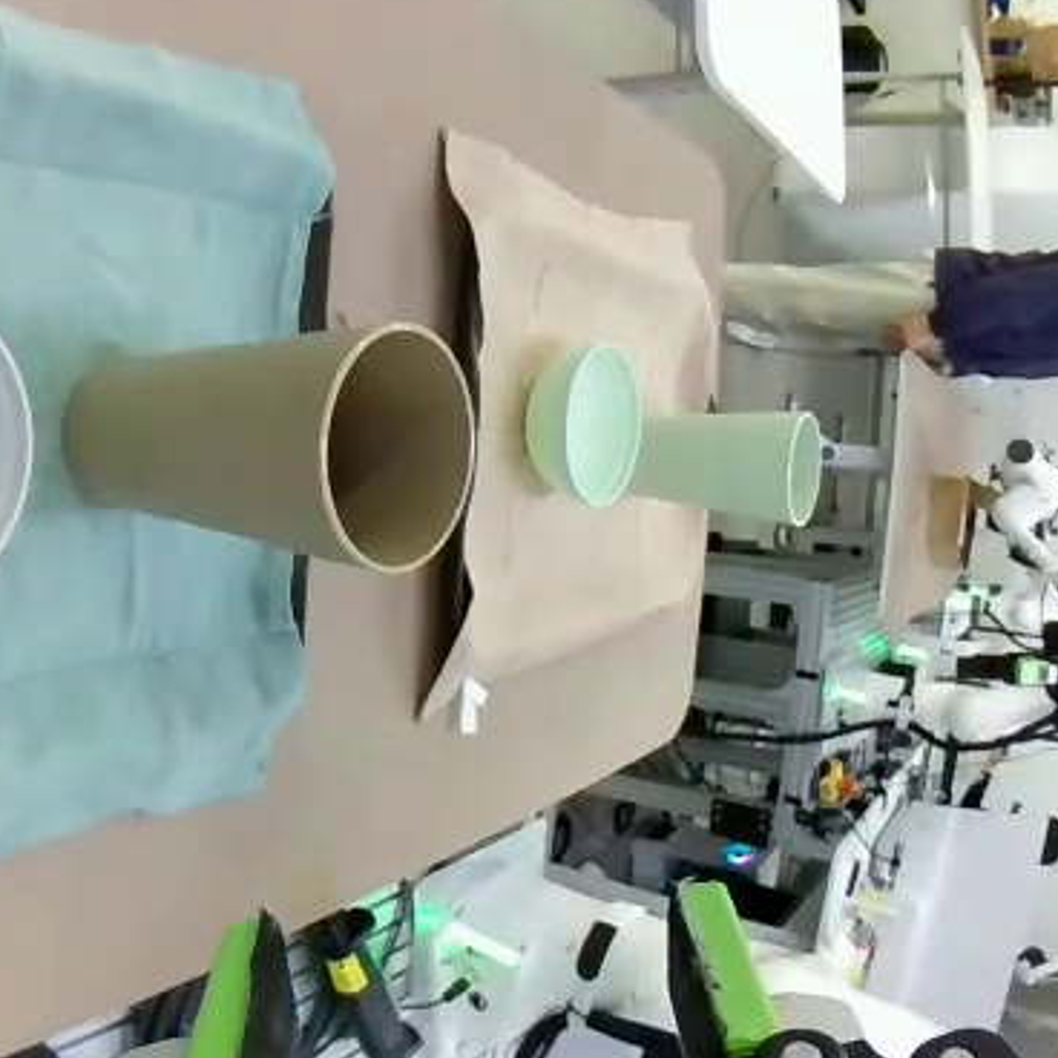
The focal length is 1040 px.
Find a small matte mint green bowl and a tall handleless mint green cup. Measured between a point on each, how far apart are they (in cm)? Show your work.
Small matte mint green bowl: at (585, 418), depth ≈ 73.2 cm
Tall handleless mint green cup: at (751, 461), depth ≈ 72.4 cm
Gap in the image plane ≈ 12.6 cm
Depth gap = 73.2 − 72.4 = 0.8 cm
Distance = √(gap in the image plane² + depth gap²) = √(12.6² + 0.8²) = 12.6 cm
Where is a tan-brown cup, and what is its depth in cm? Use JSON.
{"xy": [360, 452], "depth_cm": 40.8}
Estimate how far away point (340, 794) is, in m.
0.721
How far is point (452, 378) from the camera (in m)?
0.371
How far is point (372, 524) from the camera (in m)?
0.391
